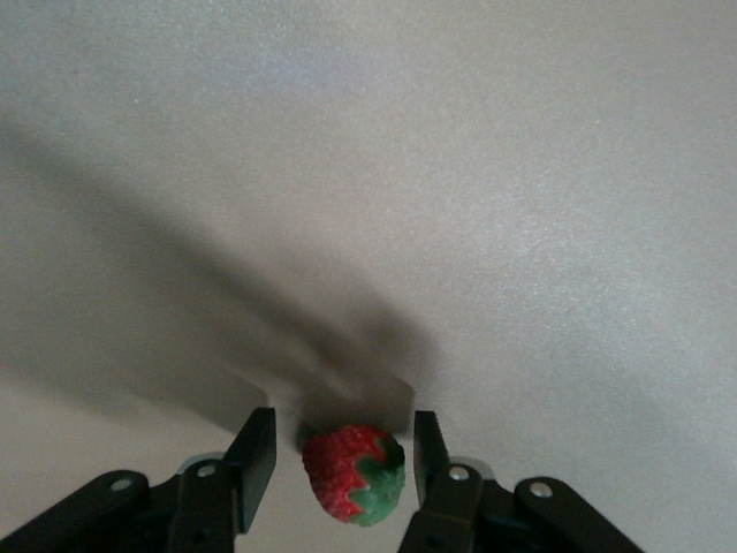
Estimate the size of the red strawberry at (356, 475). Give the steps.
Real size: about 3.1 cm
Opposite edges: (308, 475), (404, 475)
Apparent size = 404 - 308 = 96 px
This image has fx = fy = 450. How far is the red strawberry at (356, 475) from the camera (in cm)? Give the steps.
Depth = focal length * real size / apparent size = 450 * 3.1 / 96 = 14.5 cm
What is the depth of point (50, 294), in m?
0.141
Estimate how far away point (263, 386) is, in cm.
15.3
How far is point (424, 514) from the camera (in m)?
0.092
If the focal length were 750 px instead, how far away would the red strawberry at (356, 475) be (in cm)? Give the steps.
Depth = focal length * real size / apparent size = 750 * 3.1 / 96 = 24.2 cm
